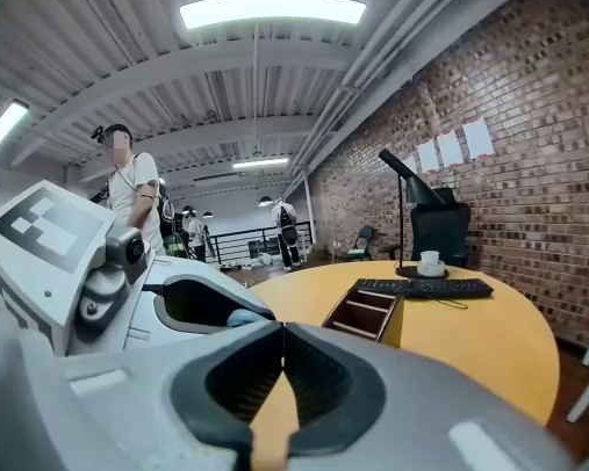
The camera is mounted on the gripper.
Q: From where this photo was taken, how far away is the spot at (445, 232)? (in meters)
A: ~1.147 meters
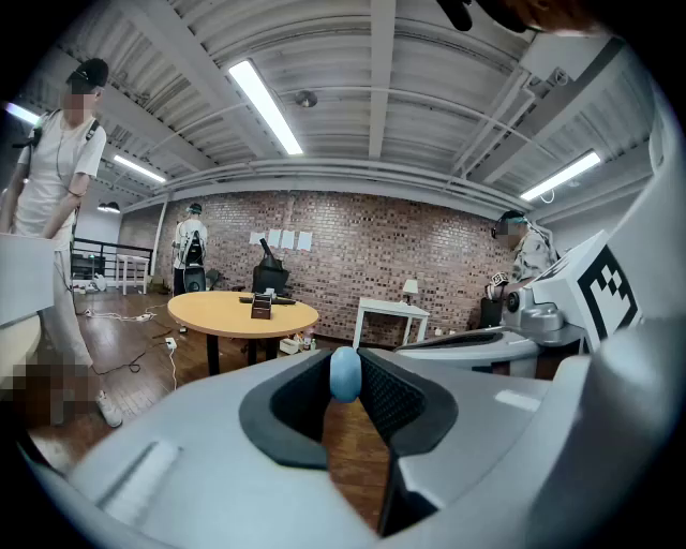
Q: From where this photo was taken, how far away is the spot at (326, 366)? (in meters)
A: ~0.098 meters
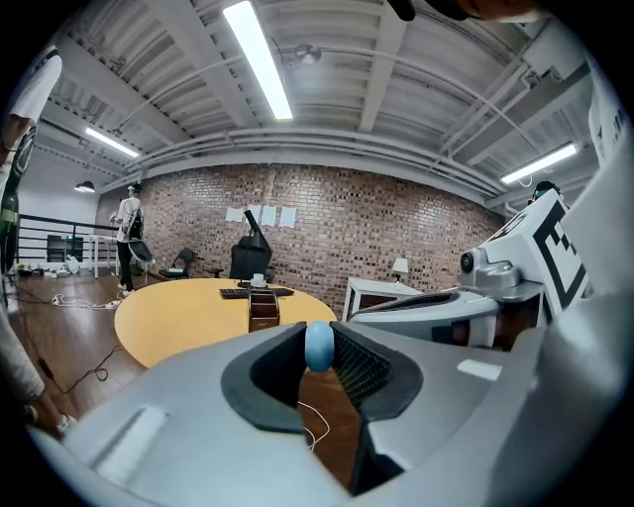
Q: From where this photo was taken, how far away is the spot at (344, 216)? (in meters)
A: ~2.092 meters
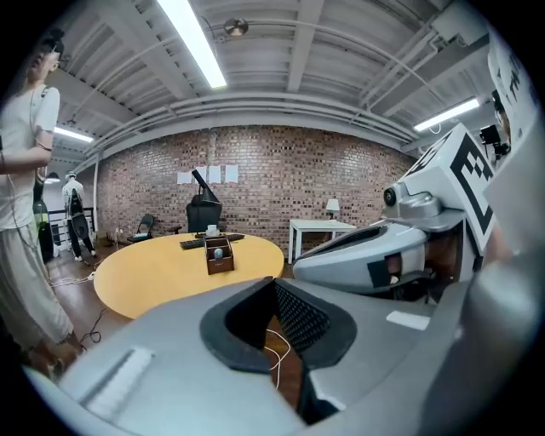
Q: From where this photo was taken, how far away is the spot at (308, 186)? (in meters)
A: ~2.079 meters
